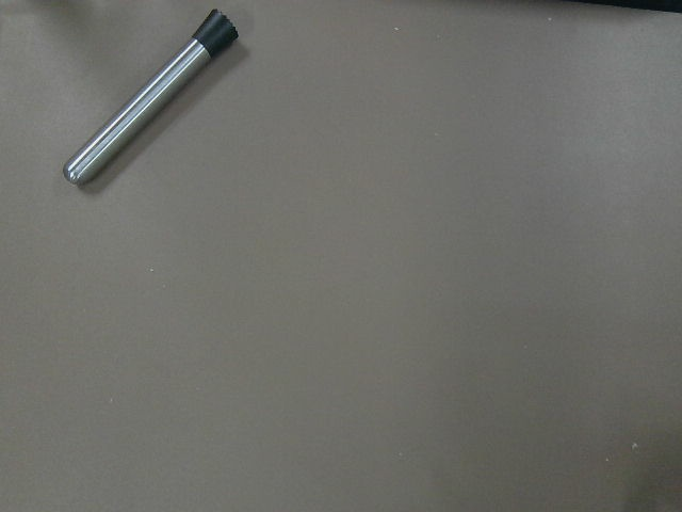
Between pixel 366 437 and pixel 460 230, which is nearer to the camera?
pixel 366 437

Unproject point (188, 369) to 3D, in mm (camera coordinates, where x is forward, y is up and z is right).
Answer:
(434, -97, -134)

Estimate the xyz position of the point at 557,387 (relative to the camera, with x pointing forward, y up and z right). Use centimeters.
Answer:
(44.6, -11.6, 19.5)

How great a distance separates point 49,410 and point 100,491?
8.2 centimetres

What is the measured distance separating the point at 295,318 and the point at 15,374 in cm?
24.6

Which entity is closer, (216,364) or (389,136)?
(216,364)

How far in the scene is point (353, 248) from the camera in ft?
1.503

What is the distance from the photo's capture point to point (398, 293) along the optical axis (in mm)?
453

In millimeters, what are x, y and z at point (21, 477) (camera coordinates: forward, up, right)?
(413, -183, -269)

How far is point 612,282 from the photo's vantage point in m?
0.464

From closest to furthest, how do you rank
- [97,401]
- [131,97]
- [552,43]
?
[97,401]
[131,97]
[552,43]

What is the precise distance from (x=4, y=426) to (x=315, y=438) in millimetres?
265

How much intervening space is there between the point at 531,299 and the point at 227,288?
0.278 meters

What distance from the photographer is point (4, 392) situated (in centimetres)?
42.3

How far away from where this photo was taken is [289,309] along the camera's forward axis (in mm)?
446

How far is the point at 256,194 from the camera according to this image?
18.19 inches

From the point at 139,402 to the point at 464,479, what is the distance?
28.9 centimetres

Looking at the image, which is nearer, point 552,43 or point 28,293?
point 28,293

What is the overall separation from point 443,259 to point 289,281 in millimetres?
144

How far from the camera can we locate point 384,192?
468mm

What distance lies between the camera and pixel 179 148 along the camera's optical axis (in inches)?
18.31

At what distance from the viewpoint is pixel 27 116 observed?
461mm

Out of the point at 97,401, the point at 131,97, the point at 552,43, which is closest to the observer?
the point at 97,401
